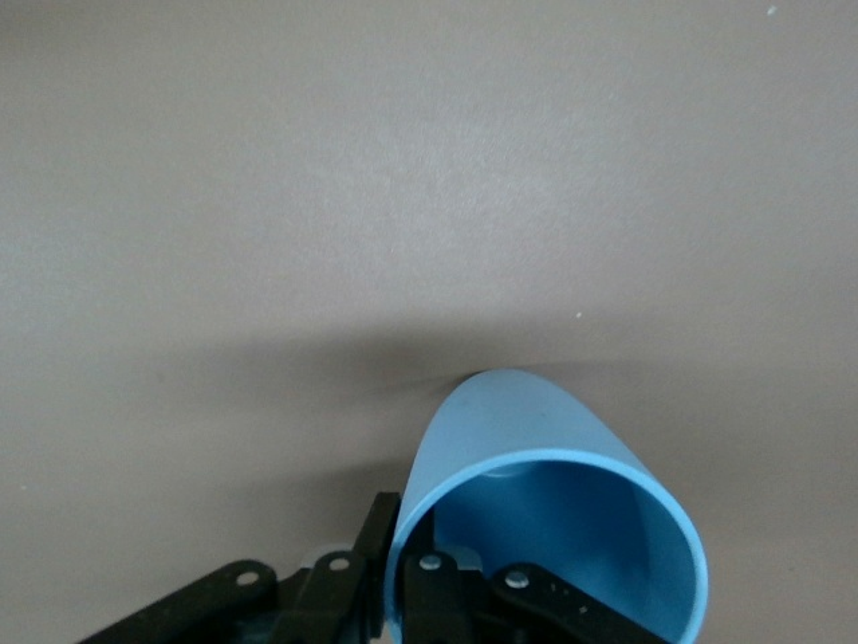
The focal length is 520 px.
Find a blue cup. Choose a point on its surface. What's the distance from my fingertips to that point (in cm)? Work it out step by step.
Where the fingertips would meet: pixel (400, 524), depth ≈ 16.4 cm
Blue cup: pixel (526, 479), depth ≈ 22.4 cm
Ahead = object depth − fingertip depth = 22.4 − 16.4 = 6.0 cm
Right of the fingertips ≈ 5.0 cm
Down from the fingertips ≈ 0.3 cm
Straight-line distance = √(ahead² + right² + down²) = √(6.0² + 5.0² + 0.3²) = 7.8 cm
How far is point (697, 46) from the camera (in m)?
0.203
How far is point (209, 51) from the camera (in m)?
0.203
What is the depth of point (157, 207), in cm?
21.2
